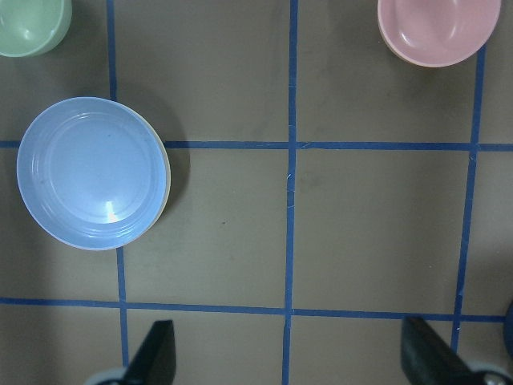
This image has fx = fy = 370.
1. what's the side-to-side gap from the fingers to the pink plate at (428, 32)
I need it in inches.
7.9 inches right
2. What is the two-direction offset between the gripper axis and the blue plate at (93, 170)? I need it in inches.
9.7 inches left and 1.9 inches up
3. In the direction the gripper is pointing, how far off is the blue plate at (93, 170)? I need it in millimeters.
372 millimeters
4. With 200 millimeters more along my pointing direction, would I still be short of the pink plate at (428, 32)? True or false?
True
